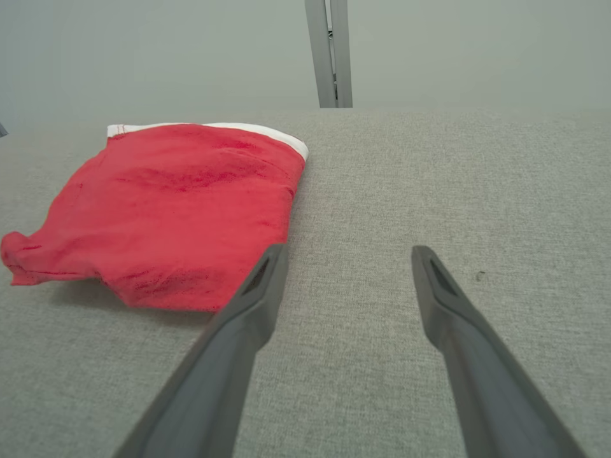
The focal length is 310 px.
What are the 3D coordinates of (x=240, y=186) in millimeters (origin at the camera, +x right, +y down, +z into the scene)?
(-42, -28, 213)

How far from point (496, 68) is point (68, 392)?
72.5 centimetres

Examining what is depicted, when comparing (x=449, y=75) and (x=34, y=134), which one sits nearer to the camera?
(x=34, y=134)

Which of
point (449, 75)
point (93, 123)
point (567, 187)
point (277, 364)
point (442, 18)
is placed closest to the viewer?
point (277, 364)

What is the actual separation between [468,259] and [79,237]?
0.224 m

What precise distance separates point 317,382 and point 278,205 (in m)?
0.104

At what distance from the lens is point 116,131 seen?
0.904ft

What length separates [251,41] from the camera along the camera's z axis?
2.115ft

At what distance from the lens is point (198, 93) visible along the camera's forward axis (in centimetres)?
75.2

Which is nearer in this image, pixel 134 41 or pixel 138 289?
pixel 138 289

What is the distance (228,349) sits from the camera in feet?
0.230

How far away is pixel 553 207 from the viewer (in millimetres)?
197

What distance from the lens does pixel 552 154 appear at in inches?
9.56

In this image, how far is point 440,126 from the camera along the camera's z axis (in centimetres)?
30.6

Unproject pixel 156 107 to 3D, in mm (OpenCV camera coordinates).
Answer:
(-360, -297, 797)

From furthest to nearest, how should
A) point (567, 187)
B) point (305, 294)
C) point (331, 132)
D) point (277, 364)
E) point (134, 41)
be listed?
point (134, 41) > point (331, 132) > point (567, 187) > point (305, 294) > point (277, 364)

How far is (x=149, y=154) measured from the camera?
236 millimetres

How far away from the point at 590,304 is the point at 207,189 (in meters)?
0.231

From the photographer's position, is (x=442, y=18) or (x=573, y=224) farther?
(x=442, y=18)

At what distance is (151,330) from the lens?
18.3 cm

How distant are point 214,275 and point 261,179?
7.9 centimetres

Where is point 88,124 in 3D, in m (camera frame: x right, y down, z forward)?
(-0.310, -0.150, 0.474)

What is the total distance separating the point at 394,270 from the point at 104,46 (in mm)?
865
